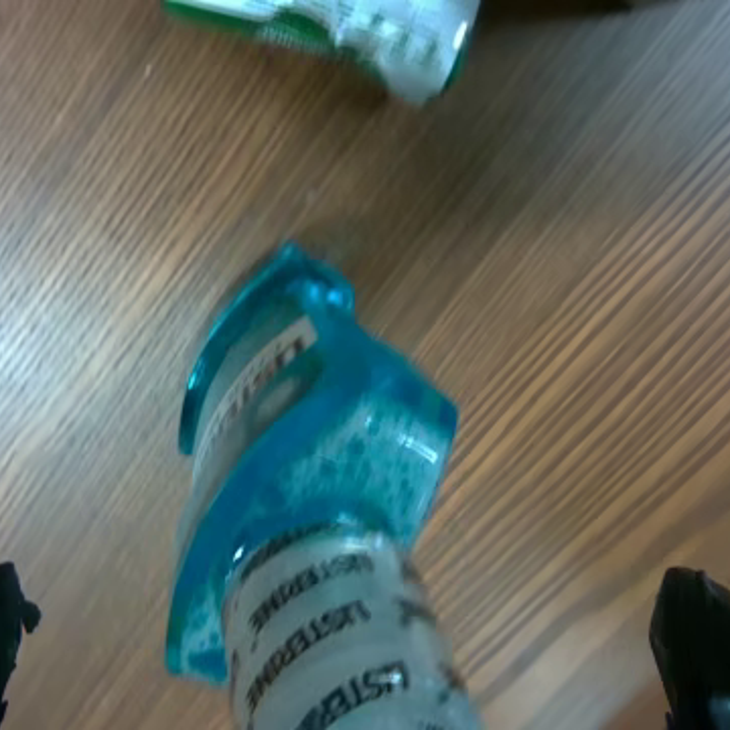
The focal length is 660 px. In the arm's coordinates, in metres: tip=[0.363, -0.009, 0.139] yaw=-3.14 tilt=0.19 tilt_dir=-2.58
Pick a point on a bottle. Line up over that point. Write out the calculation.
Bottle: pixel (319, 424)
Where the gripper would land: (332, 599)
Error right in the picture: about 0.001 m
Error up in the picture: about 0.017 m
Picture right, in the arm's axes = (cos(yaw), sin(yaw)) = (cos(-3.14), sin(-3.14)) = (-1.000, -0.002)
Picture up, in the arm's axes = (-sin(yaw), cos(yaw)) = (0.002, -1.000)
Move = error right * picture right + error up * picture up = 0.001 * (-1.000, -0.002) + 0.017 * (0.002, -1.000) = (-0.001, -0.017) m
Goal = tip + move = (0.363, -0.009) + (-0.001, -0.017) = (0.362, -0.026) m
Distance to move = sqrt((-0.001)^2 + (-0.017)^2) = 0.017 m
Lined up before moving (within 0.02 m)? 0.017 < 0.02, so yes
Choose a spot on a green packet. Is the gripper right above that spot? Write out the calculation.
Green packet: pixel (404, 37)
Where the gripper would land: (332, 599)
Error right in the picture: about 0.038 m
Error up in the picture: about 0.088 m
Picture right, in the arm's axes = (cos(yaw), sin(yaw)) = (cos(-3.14), sin(-3.14)) = (-1.000, -0.002)
Picture up, in the arm's axes = (-sin(yaw), cos(yaw)) = (0.002, -1.000)
Move = error right * picture right + error up * picture up = 0.038 * (-1.000, -0.002) + 0.088 * (0.002, -1.000) = (-0.038, -0.088) m
Goal = tip + move = (0.363, -0.009) + (-0.038, -0.088) = (0.325, -0.097) m
Distance to move = sqrt((-0.038)^2 + (-0.088)^2) = 0.096 m
Lined up (within 0.02 m)? 0.096 >= 0.02, so no
